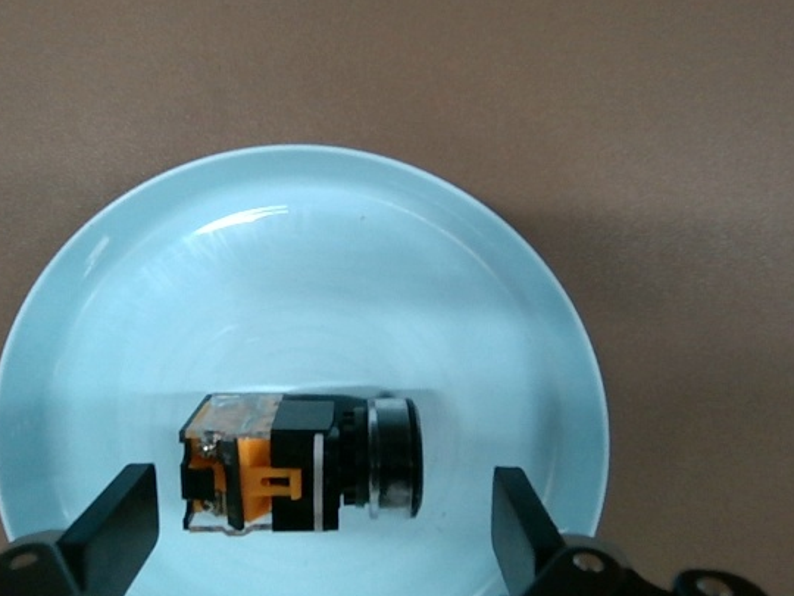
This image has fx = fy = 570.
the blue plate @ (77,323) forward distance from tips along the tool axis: 1.4 cm
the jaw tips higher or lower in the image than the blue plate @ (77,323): lower
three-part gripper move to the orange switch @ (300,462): 0.6 cm to the left, 1.4 cm up and 0.9 cm back
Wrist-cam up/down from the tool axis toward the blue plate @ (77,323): up
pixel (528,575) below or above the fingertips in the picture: below
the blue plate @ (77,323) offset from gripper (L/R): 7.7 cm to the left
